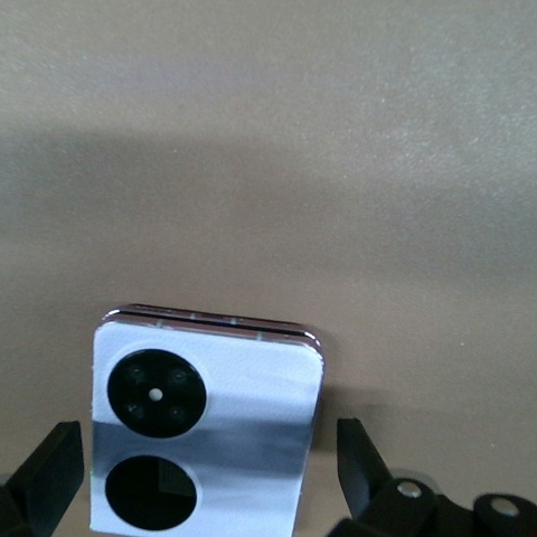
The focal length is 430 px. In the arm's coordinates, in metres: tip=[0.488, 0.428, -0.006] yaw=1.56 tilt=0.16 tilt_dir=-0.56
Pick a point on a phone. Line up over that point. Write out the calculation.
Phone: pixel (205, 397)
Spot straight below the gripper: (210, 427)
Offset right in the picture ≈ 0.002 m
Offset up in the picture ≈ 0.027 m
Picture right, in the arm's axes = (cos(yaw), sin(yaw)) = (cos(1.56), sin(1.56)) = (0.011, 1.000)
Picture up, in the arm's axes = (-sin(yaw), cos(yaw)) = (-1.000, 0.011)
Move = offset right * picture right + offset up * picture up = 0.002 * (0.011, 1.000) + 0.027 * (-1.000, 0.011) = (-0.027, 0.002) m
New position = tip + move = (0.488, 0.428) + (-0.027, 0.002) = (0.461, 0.430) m
Distance to move = sqrt((-0.027)^2 + 0.002^2) = 0.027 m
Lined up before moving (within 0.02 m)? 0.027 >= 0.02, so no
